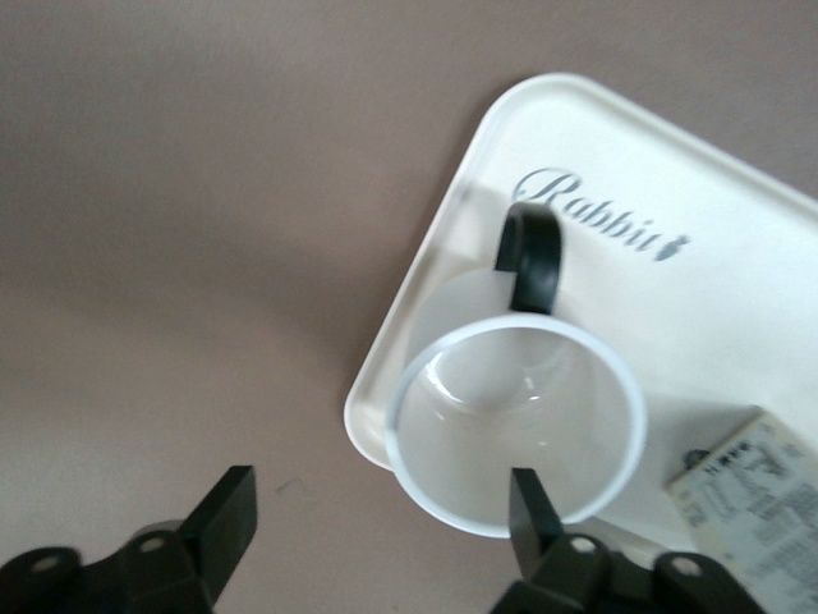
**Question:** Output the position of the cup relative to the camera: x, y, z in m, axes x right, y down, z forward.
**Answer:** (0.050, 0.040, 0.264)

**Question:** Please provide the x, y, z coordinates, in m, of the handle in a frame centered at the closed fingertips of the gripper and aligned with the camera (x right, y down, z forward).
**Answer:** (0.050, -0.082, 0.003)

